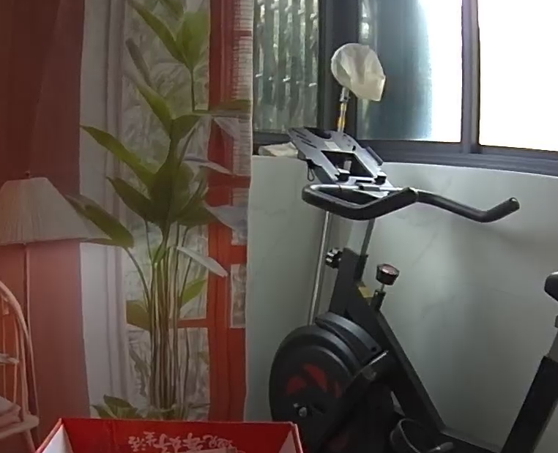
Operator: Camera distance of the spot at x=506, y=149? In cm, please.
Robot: 146.9
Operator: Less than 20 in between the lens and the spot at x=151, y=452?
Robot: no
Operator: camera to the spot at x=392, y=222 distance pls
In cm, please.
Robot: 160.3
